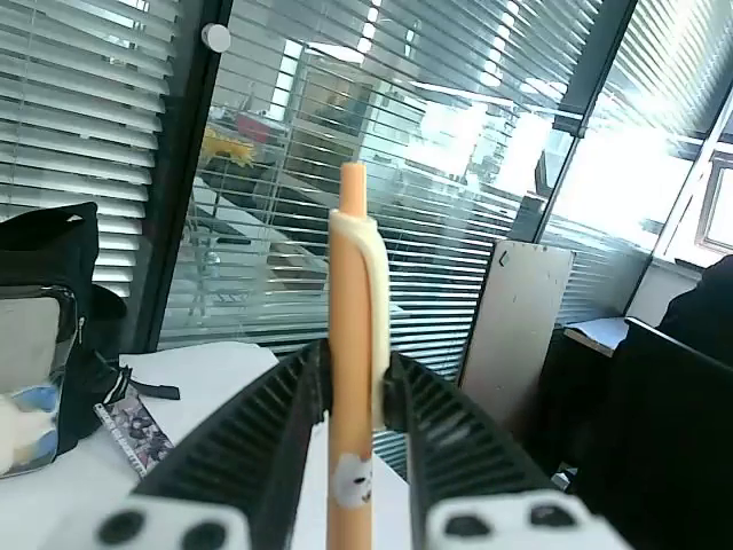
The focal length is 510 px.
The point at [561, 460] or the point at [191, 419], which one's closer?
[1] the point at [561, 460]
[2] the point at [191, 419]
[2]

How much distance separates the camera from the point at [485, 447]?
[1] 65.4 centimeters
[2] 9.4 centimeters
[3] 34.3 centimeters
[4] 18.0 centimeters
[2]

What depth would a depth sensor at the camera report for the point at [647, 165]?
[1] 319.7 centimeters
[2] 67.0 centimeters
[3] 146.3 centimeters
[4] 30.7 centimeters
[3]

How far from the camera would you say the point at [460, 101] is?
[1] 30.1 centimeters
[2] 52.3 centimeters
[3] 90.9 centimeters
[3]

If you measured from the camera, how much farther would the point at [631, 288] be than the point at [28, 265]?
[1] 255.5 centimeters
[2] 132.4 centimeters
[2]

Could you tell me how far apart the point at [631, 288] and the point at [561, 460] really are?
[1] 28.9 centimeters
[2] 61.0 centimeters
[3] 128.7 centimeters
[2]

